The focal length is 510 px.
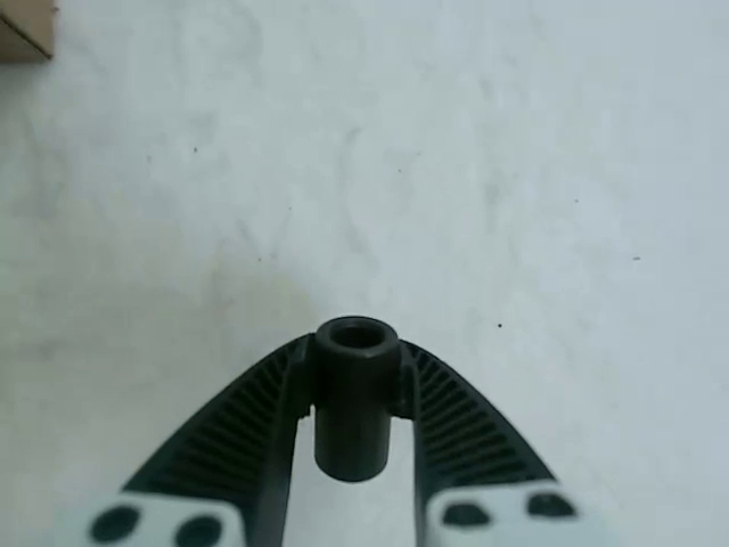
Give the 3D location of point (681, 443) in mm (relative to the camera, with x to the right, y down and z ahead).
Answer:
(111, 62, 187)

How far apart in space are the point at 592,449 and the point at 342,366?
11.4 centimetres

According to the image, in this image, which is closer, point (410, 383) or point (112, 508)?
point (112, 508)

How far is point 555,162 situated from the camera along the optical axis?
0.186m

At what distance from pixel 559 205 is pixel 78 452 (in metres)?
0.181

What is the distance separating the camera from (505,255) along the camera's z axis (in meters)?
0.182

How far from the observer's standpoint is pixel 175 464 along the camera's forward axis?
89 millimetres

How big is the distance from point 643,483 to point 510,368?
0.064 m

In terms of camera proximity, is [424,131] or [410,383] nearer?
[410,383]

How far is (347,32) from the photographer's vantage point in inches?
6.89

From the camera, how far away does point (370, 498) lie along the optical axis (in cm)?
17.2

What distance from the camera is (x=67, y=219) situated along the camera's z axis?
16.4 centimetres

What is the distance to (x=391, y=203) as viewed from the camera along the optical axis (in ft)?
0.583

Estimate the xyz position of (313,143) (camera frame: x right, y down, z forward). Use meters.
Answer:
(-0.021, -0.045, 0.175)

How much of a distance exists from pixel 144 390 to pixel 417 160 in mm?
119

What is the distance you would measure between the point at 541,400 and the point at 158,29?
179 mm

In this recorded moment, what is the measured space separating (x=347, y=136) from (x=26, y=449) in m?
0.142

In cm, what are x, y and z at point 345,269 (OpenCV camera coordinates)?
(-1.0, -0.2, 17.5)

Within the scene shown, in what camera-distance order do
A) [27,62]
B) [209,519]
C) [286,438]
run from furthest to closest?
[27,62]
[286,438]
[209,519]

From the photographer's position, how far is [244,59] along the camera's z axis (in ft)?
0.563

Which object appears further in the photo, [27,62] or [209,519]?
[27,62]

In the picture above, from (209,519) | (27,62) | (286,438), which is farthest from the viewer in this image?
(27,62)

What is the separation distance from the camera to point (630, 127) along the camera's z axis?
189 millimetres
